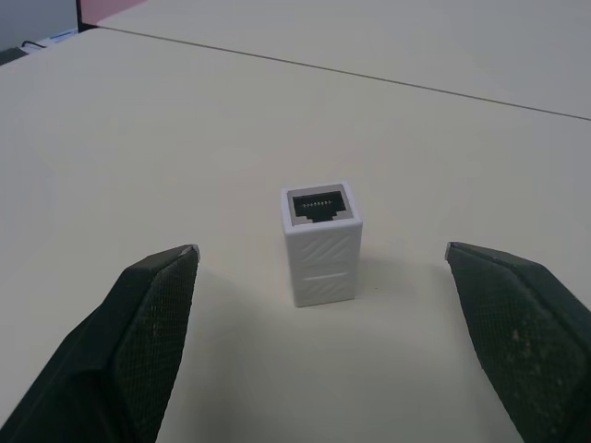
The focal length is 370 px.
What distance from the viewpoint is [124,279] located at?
0.234 ft

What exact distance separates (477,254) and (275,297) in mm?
61

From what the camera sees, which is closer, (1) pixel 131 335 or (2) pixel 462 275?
(1) pixel 131 335

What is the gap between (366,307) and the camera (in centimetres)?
11.3

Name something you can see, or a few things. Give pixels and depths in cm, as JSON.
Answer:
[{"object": "white coupler", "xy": [322, 264], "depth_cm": 10.2}]

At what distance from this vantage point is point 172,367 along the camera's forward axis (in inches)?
3.05

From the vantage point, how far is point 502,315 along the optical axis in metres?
0.072

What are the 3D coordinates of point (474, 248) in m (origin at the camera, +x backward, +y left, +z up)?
(-0.090, -0.044, -0.006)

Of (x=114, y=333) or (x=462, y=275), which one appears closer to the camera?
(x=114, y=333)

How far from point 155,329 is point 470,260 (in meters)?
0.072

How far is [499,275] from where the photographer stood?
74 mm

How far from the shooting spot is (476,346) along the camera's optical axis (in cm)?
8.2

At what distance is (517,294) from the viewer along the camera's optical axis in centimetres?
6.8

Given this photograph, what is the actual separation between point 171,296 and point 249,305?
40 millimetres

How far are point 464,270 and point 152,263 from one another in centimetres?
7.4

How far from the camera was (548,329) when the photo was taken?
6.0cm

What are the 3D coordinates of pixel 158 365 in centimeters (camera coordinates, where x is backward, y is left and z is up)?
(-7.0, 2.6, -2.8)
